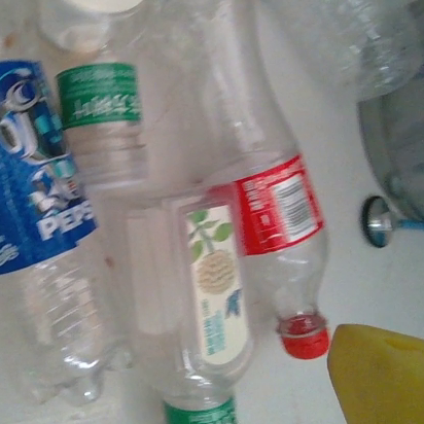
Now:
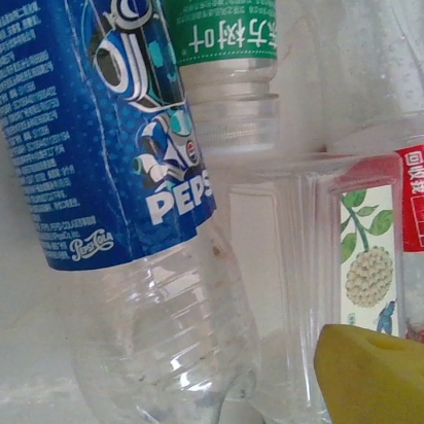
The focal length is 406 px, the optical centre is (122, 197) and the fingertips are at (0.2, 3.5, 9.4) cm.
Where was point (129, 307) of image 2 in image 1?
[30, 298]
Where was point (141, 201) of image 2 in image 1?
[34, 224]
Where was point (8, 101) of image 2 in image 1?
out of view
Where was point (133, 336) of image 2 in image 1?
[35, 319]
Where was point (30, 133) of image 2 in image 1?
out of view
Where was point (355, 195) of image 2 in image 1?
[199, 213]
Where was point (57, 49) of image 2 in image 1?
out of view
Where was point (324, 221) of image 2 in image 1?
[177, 233]
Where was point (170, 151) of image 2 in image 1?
[55, 189]
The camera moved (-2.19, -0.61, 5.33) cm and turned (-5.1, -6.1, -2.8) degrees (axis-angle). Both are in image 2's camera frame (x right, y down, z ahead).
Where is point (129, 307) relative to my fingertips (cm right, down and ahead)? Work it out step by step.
Same point in image 1: (30, 298)
Lens distortion: small
With the camera's turn undone = (30, 298) rotated by (5.1, 6.1, 2.8) degrees = (72, 255)
Parallax in x = 72 − 129 = -57 px
Pixels from centre = 72 − 122 = -50 px
Depth = (focal length × move right − pixels from centre × move ahead) ÷ parallax = (406 × (-2.19) − (-50) × 5.33) ÷ (-57) = (-889.14 − (-266.5)) ÷ (-57) = -622.64 ÷ (-57) = 10.9 cm
Right of the camera = (x − centre x) × depth ÷ focal length = (129 − 122) × 10.9 ÷ 406 = 0.2 cm
Down from the camera = (y − centre y) × depth ÷ focal length = (307 − 197) × 10.9 ÷ 406 = 3.0 cm
From the fingertips = (right, down, depth) − fingertips = (0.2, 3.0, 10.9) − (0.2, 3.5, 9.4) = (0.0, -0.5, 1.5) cm
Between the fingers? no
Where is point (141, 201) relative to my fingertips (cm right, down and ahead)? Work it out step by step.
Same point in image 1: (34, 224)
Lens distortion: small
With the camera's turn undone = (34, 224) rotated by (5.1, 6.1, 2.8) degrees = (78, 184)
Parallax in x = 78 − 141 = -63 px
Pixels from centre = 78 − 122 = -44 px
Depth = (focal length × move right − pixels from centre × move ahead) ÷ parallax = (406 × (-2.19) − (-44) × 5.33) ÷ (-63) = (-889.14 − (-234.52)) ÷ (-63) = -654.62 ÷ (-63) = 10.4 cm
Right of the camera = (x − centre x) × depth ÷ focal length = (141 − 122) × 10.4 ÷ 406 = 0.5 cm
Down from the camera = (y − centre y) × depth ÷ focal length = (201 − 197) × 10.4 ÷ 406 = 0.1 cm
From the fingertips = (right, down, depth) − fingertips = (0.5, 0.1, 10.4) − (0.2, 3.5, 9.4) = (0.3, -3.4, 1.0) cm
Between the fingers? no
